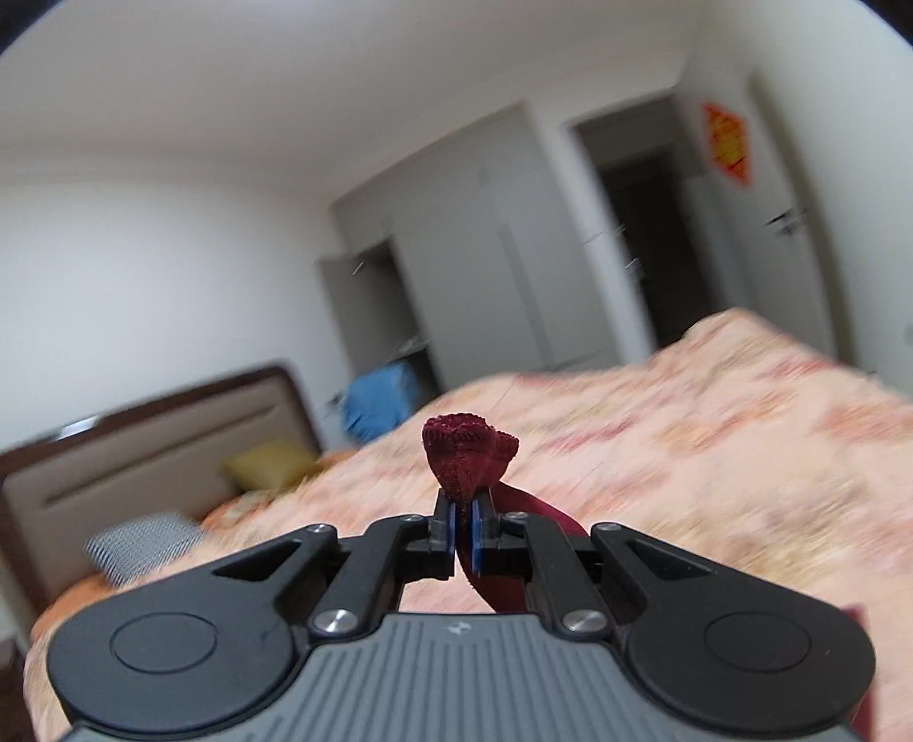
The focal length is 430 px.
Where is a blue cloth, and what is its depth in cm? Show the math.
Position in the image: (378, 403)
Opposite edges: (342, 420), (416, 383)
Span in the image = sqrt((416 - 342)^2 + (420 - 383)^2) = 83 px
True span ≈ 56.6 cm
Distance = focal length * true span / span in the image = 430 * 56.6 / 83 = 293.2 cm
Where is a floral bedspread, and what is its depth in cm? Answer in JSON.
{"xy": [765, 457], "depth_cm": 45.4}
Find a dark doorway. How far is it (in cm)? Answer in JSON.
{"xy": [642, 189], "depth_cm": 357.1}
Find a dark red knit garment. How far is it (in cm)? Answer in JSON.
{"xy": [471, 454], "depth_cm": 12.7}
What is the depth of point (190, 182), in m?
2.044
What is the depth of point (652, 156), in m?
3.235
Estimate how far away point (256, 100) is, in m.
1.840
